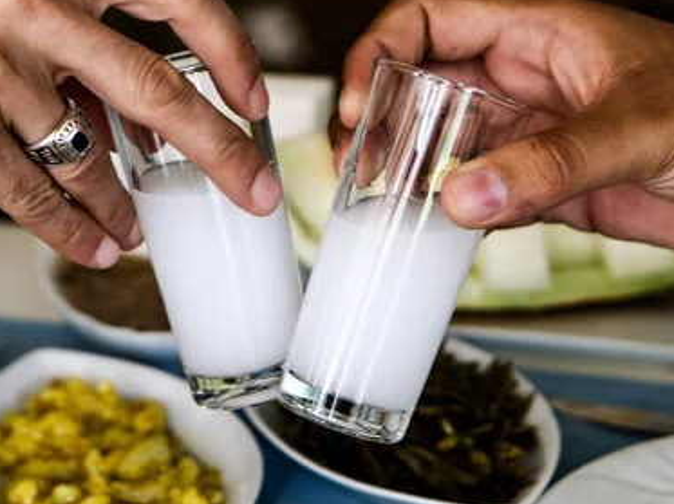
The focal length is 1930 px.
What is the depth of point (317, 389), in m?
0.731
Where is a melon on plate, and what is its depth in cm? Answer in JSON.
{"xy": [506, 250], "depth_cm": 102.8}
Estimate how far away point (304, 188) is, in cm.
108.5
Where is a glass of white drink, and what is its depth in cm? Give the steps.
Location: (391, 255)
Edges: (337, 429), (445, 78)
Size in the image = sqrt((445 - 337)^2 + (429 - 78)^2) = 367 px
Real size: about 13.7 cm
Distance from the camera = focal length * real size / size in the image = 1930 * 13.7 / 367 = 72.0 cm
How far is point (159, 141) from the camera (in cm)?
74.3
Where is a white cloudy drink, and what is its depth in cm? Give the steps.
Location: (212, 259)
Edges: (168, 56), (255, 400)
Size in the image = sqrt((255 - 168)^2 + (400 - 56)^2) = 355 px
Real size: about 13.8 cm
Distance from the camera = focal length * real size / size in the image = 1930 * 13.8 / 355 = 75.0 cm
